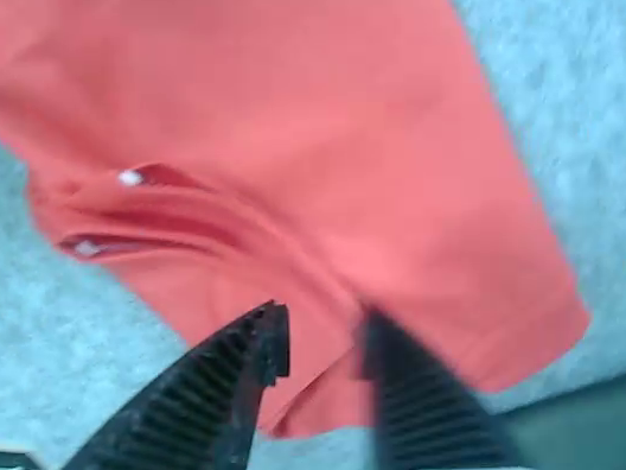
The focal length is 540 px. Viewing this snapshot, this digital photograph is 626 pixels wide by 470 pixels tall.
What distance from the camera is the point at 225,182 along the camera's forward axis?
19.4 centimetres

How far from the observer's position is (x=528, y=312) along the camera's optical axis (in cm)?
21.3

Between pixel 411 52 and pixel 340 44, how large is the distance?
0.023 m

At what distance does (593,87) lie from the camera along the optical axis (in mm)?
176

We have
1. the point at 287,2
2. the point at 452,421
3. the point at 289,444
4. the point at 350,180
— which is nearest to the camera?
the point at 452,421

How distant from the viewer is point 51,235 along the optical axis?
205mm

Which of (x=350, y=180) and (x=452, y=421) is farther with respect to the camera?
(x=350, y=180)

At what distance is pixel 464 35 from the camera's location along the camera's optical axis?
0.560 ft

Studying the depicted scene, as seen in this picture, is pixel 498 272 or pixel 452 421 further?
pixel 498 272

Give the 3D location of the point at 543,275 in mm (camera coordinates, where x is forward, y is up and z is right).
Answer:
(206, -16, 89)

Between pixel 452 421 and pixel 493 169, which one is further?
pixel 493 169

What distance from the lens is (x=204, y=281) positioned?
0.211m

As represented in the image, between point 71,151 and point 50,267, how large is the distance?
0.162 ft

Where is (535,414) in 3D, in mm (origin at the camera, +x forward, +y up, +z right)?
(224, -75, 93)

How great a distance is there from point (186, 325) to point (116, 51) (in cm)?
10.6

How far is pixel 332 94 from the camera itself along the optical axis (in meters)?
0.180

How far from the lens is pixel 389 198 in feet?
0.638

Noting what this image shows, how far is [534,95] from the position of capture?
178 millimetres

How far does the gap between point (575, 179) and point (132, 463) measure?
170 millimetres

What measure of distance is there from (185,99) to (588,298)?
16.8cm

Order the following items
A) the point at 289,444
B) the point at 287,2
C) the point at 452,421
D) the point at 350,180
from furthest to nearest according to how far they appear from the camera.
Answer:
the point at 289,444 → the point at 350,180 → the point at 287,2 → the point at 452,421

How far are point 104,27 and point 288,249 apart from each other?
0.313 ft

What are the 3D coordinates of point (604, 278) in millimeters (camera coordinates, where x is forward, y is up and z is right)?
(206, -17, 112)
